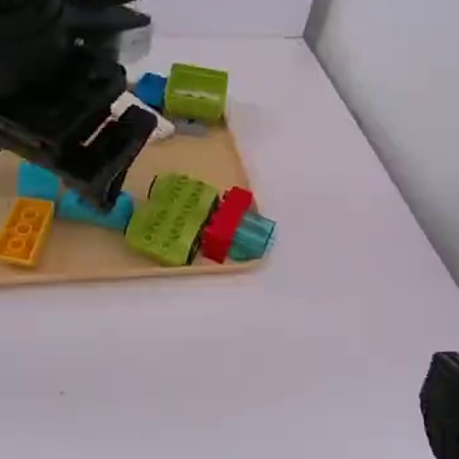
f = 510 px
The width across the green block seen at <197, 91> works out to 6.5 centimetres.
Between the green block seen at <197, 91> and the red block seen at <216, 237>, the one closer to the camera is the red block.
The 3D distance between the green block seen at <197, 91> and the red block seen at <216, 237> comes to 19.0 centimetres.
